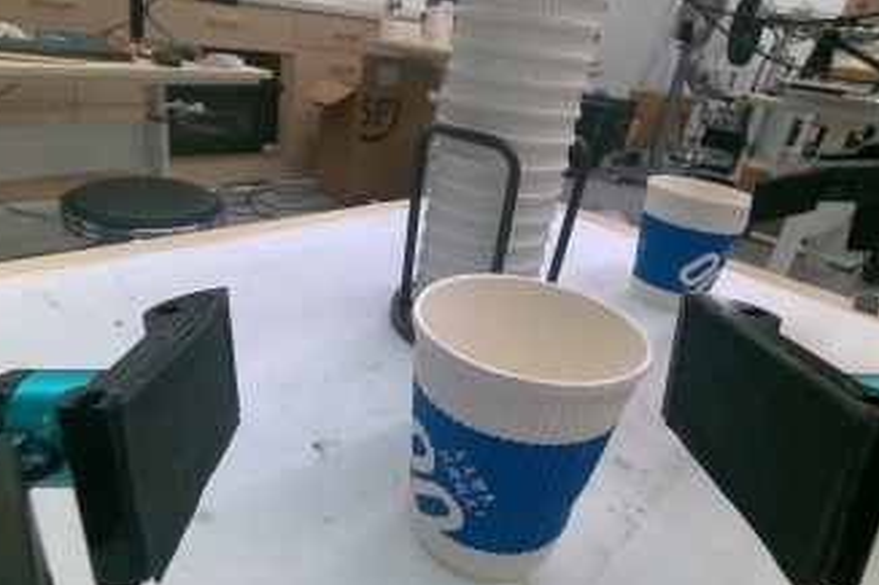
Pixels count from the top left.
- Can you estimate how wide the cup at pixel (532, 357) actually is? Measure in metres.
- around 0.063 metres
